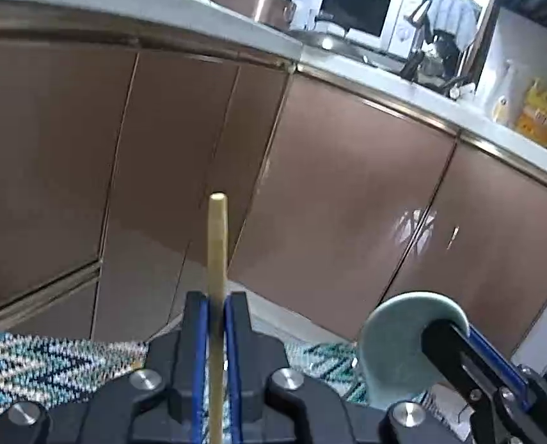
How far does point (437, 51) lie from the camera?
1192 mm

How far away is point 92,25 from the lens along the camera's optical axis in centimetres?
32.8

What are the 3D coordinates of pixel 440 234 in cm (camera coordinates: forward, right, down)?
(94.6, 43.0, 3.6)

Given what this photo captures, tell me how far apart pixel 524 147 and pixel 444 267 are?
37.2 centimetres

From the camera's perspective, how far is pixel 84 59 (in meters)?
0.343

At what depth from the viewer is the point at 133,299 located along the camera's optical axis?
701 mm

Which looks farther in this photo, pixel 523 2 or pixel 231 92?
pixel 523 2

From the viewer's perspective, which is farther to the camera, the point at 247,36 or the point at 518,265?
the point at 518,265

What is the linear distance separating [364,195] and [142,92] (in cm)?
66.7

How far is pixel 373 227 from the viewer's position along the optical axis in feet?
3.283

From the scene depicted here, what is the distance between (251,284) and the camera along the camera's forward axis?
118.2cm

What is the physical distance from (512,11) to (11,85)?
1584 mm

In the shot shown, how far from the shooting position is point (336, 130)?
963 mm

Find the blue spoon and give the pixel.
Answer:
(405, 345)

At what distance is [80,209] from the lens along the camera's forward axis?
1.479 ft

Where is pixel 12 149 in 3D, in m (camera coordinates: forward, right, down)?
(0.307, -0.245, -0.068)

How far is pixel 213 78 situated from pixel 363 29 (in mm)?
965

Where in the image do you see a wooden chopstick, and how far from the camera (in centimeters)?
[217, 255], 11.9 centimeters

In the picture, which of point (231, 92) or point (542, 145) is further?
point (542, 145)
